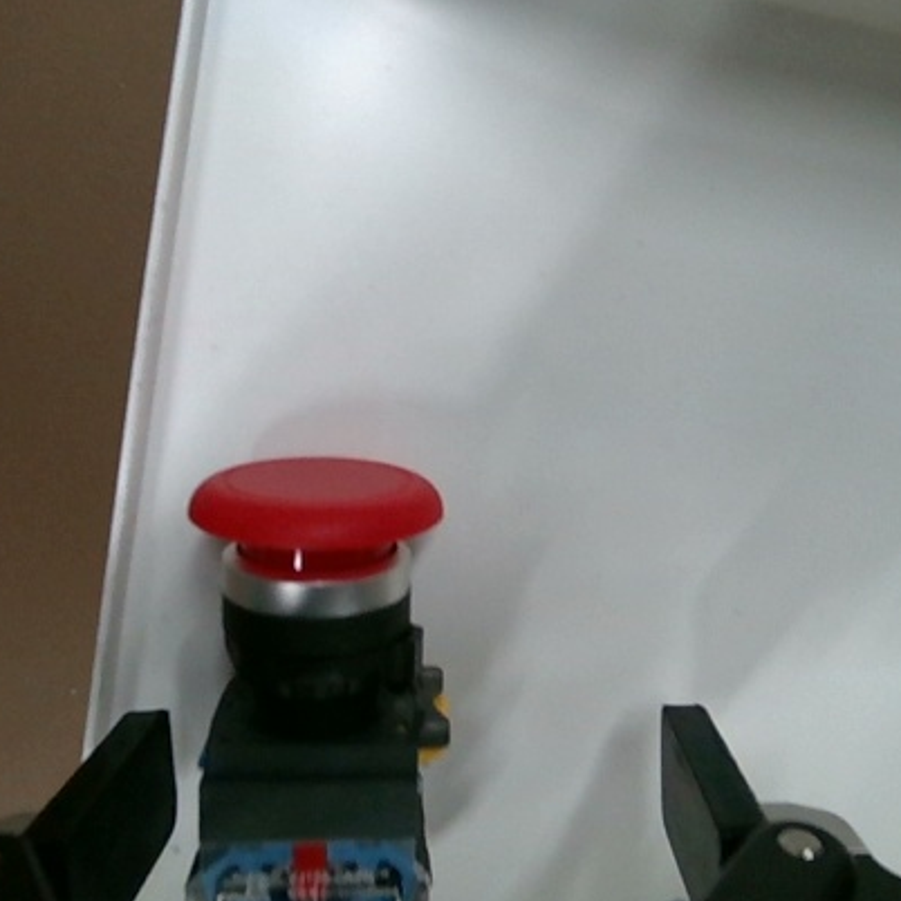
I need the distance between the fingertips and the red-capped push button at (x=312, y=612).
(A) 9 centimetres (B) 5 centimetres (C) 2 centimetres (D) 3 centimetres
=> B
